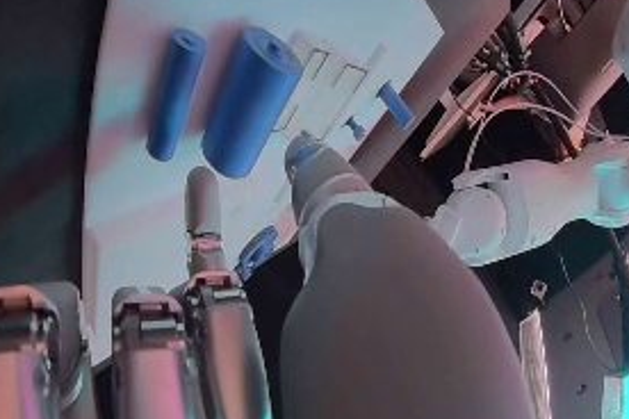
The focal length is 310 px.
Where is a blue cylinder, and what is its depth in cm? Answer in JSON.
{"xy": [263, 74], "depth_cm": 12.3}
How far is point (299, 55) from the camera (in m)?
0.162
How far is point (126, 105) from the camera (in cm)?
11.6
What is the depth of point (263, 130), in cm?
14.2
